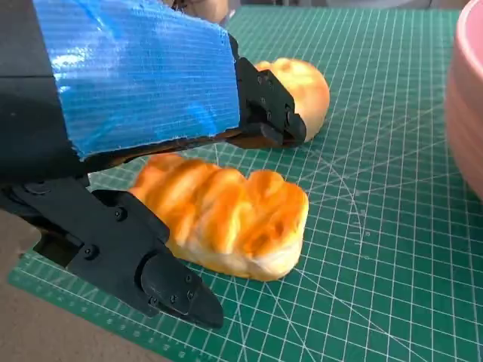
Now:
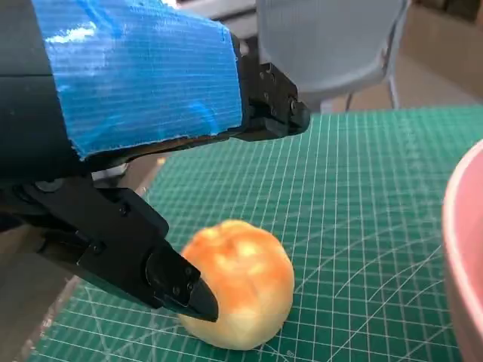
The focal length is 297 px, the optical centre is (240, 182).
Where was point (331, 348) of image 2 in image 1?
[348, 150]
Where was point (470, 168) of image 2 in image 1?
out of view
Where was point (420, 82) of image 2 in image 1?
hidden
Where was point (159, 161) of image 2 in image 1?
hidden
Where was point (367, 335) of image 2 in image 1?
[375, 145]
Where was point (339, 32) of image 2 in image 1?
out of view
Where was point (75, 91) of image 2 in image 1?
on the gripper
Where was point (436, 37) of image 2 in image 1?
out of view
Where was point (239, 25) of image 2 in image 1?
out of view
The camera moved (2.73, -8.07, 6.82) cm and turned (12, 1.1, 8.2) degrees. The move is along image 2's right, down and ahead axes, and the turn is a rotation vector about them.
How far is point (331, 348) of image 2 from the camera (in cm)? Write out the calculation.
Match in image 1: (348, 150)
Lens distortion: small
With the camera's turn undone = (348, 150) rotated by (-12, -1.1, -8.2) degrees = (340, 198)
Disparity in y = 198 − 348 = -150 px
Pixels from centre = 198 − 182 = 16 px
Depth = (focal length × move down − pixels from centre × move ahead) ÷ disparity = (297 × (-8.07) − 16 × 6.82) ÷ (-150) = (-2396.79 − 109.12) ÷ (-150) = -2505.91 ÷ (-150) = 16.7 cm
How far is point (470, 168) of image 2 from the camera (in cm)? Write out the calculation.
Match in image 1: out of view, so can't triangulate
Depth by eye ≈ 12.4 cm
